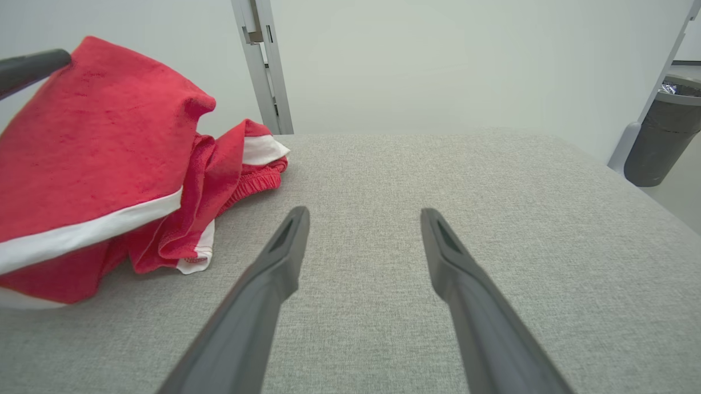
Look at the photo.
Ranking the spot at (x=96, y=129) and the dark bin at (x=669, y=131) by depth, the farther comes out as the dark bin at (x=669, y=131).
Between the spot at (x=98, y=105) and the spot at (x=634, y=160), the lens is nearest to the spot at (x=98, y=105).
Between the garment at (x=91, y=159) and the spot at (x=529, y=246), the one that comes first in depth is the garment at (x=91, y=159).
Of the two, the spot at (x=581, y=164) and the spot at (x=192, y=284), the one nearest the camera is the spot at (x=192, y=284).
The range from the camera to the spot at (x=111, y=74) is 197 mm.
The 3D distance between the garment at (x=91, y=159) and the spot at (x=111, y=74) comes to 65 mm.
